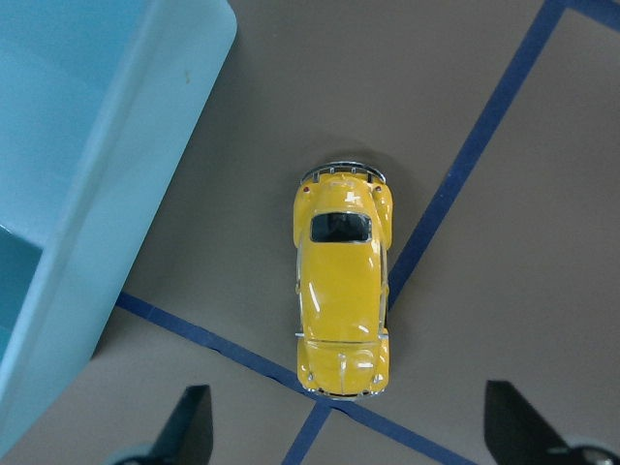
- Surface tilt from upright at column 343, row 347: 81°
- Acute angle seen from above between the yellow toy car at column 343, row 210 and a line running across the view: 89°
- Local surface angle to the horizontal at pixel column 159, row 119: 84°
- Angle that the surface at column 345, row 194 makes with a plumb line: 46°
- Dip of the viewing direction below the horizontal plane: 76°
